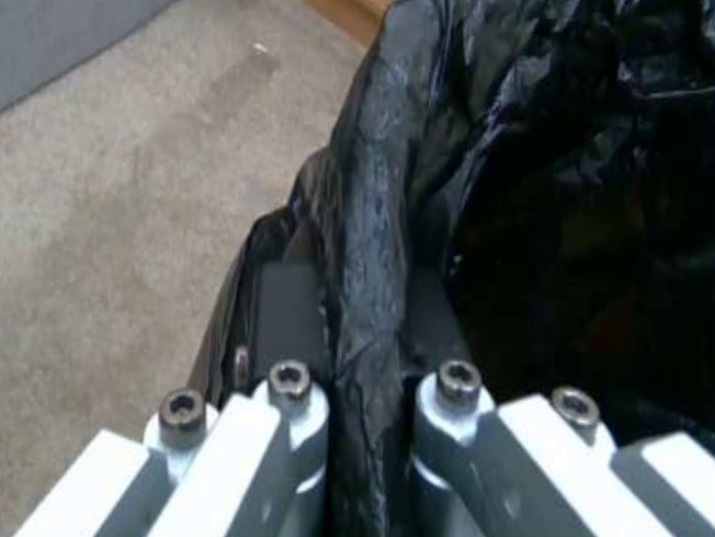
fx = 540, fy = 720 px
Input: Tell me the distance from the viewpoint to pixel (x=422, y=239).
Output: Roughly 14.4 cm.
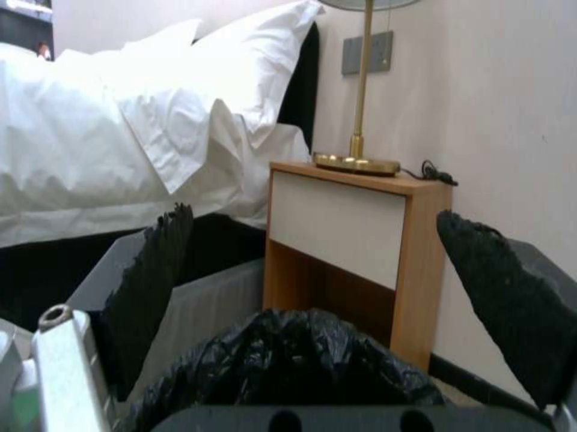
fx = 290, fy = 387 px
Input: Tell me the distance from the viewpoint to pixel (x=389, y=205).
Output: Roughly 58.4 cm.
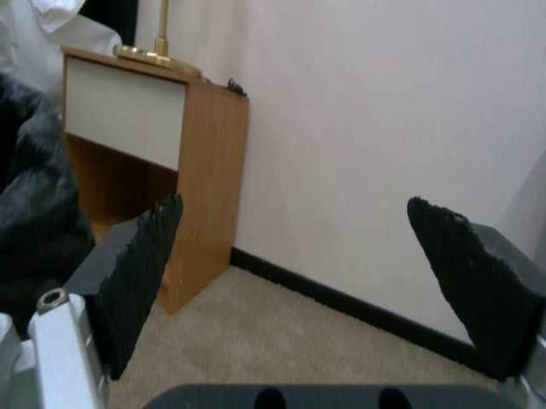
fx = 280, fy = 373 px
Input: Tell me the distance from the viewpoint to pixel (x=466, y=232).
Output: Roughly 9.8 cm.
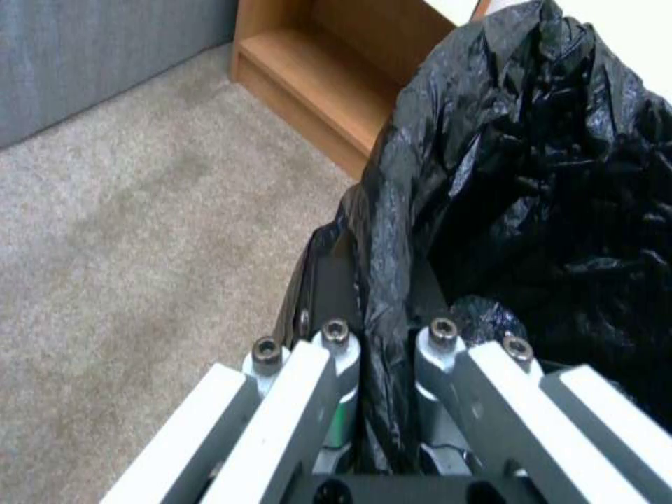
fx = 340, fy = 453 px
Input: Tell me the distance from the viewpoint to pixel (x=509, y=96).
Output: Roughly 14.9 cm.
